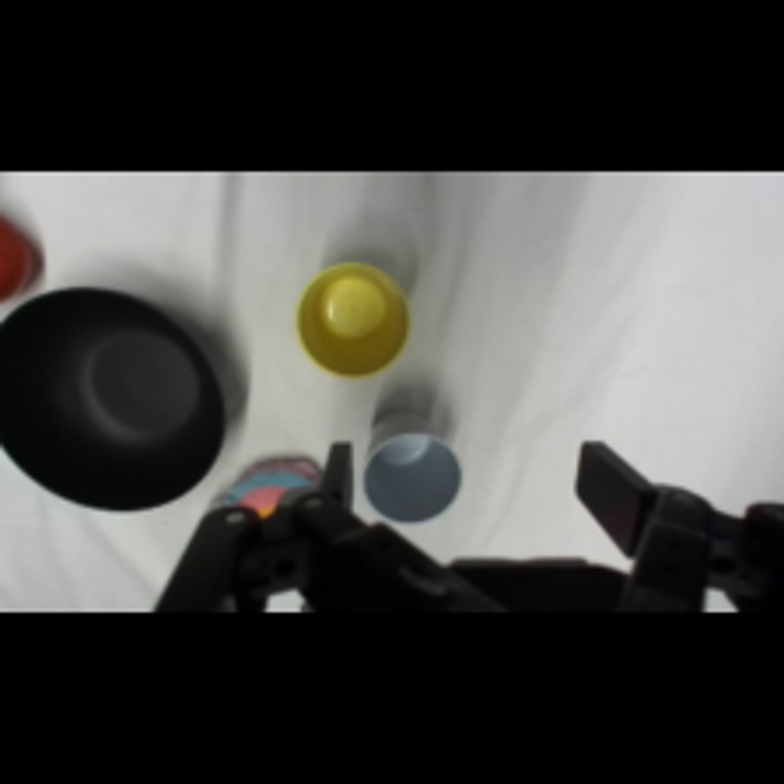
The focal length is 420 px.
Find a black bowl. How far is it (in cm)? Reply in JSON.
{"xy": [106, 404], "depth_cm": 36.8}
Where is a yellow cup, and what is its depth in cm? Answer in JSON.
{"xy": [355, 320], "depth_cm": 36.3}
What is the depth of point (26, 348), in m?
0.32
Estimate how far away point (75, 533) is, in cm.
40.6
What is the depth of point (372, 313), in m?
0.36
